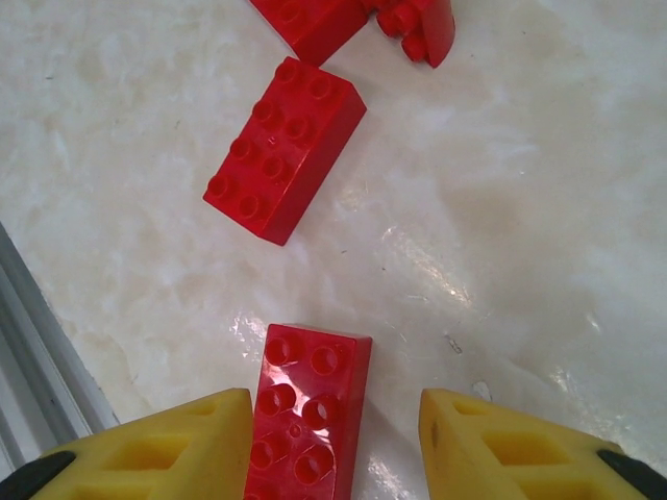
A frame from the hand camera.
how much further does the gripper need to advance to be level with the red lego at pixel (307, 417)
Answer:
0.023 meters
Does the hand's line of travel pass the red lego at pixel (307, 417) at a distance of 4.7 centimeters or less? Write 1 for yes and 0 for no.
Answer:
1
